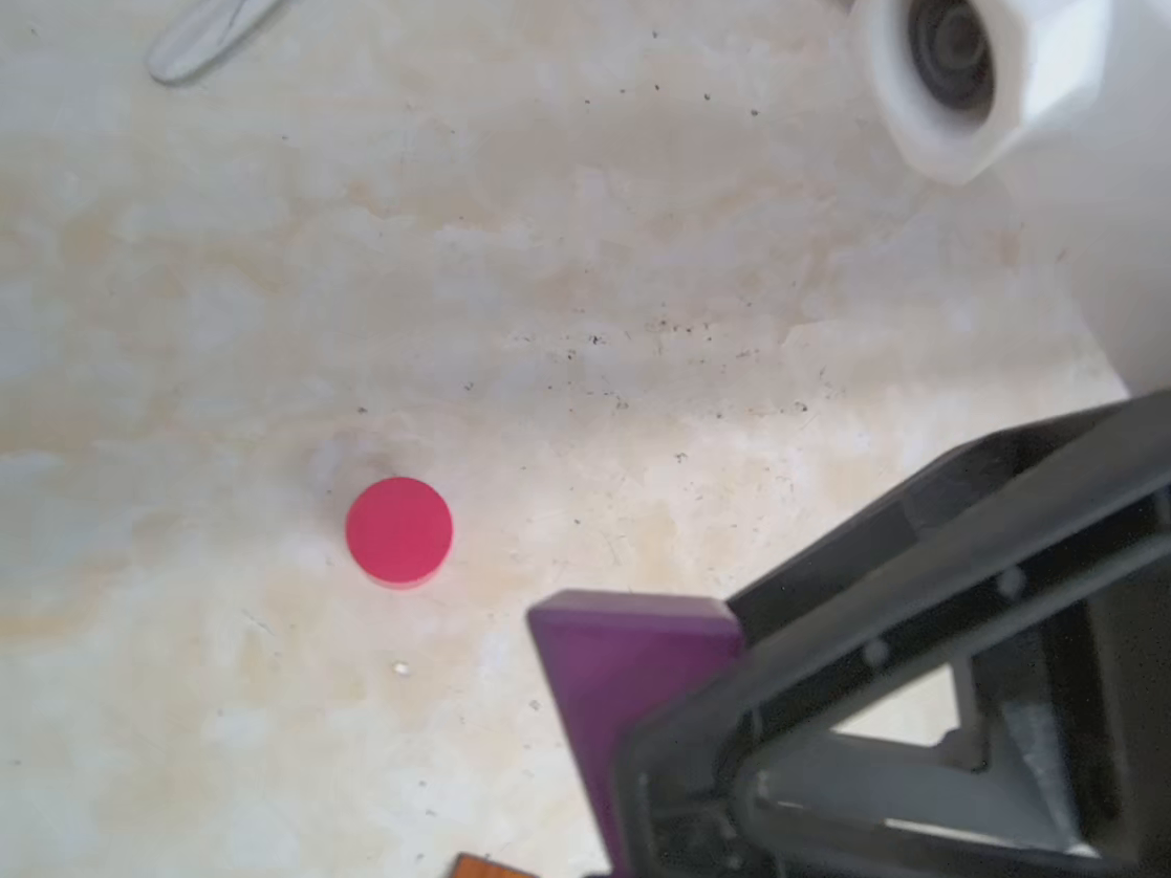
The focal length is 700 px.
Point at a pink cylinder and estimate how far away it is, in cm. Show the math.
Location: (396, 532)
Edge pixels: (361, 493), (438, 570)
Span in pixels = √((438 - 361)² + (570 - 493)²) = 109 px
Physical span ≈ 3.1 cm
Depth = focal length · physical span / span in pixels = 700 · 3.1 / 109 = 19.9 cm
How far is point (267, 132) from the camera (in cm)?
24.1
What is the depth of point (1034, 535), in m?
0.067
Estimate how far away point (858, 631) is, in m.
0.071
